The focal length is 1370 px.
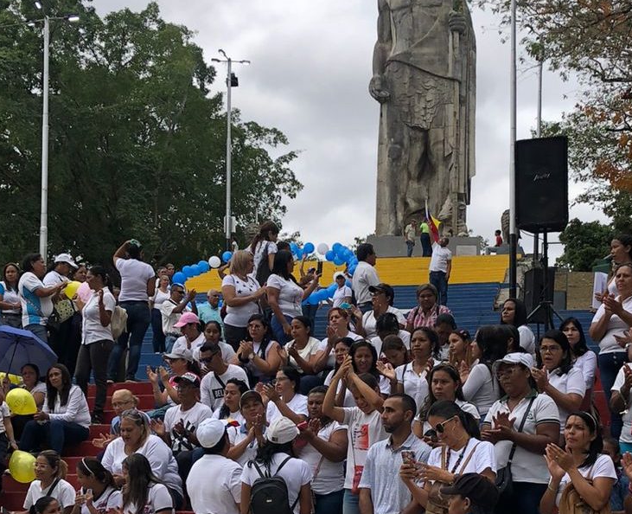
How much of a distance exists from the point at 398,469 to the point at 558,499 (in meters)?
1.23

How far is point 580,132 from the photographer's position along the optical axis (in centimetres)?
3105

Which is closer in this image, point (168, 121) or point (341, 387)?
point (341, 387)

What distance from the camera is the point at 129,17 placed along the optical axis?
44.3 metres

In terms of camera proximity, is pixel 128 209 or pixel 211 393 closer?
pixel 211 393

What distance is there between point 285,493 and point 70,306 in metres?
6.79

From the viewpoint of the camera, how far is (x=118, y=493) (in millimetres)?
10854

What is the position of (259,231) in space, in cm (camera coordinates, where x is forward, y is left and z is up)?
(1625, 67, 30)

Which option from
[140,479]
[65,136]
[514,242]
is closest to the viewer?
[140,479]

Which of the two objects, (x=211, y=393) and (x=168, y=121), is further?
(x=168, y=121)

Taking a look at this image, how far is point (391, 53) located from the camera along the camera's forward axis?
111 feet

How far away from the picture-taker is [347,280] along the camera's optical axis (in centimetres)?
2003

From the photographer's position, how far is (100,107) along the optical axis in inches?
1661

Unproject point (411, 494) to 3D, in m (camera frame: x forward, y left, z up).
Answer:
(9.06, -0.64, -1.57)

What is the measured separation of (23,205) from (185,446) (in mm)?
31238

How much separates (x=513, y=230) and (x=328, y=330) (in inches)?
124

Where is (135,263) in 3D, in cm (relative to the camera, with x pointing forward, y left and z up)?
(1515, 200, -7)

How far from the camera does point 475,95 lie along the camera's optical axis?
34.5 m

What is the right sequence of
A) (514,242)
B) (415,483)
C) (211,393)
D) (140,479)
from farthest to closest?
1. (514,242)
2. (211,393)
3. (140,479)
4. (415,483)

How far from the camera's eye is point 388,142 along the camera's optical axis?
3391 centimetres

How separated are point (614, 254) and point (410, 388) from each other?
252 centimetres

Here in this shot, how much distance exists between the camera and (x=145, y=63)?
44952 mm

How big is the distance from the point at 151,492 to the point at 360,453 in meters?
1.85
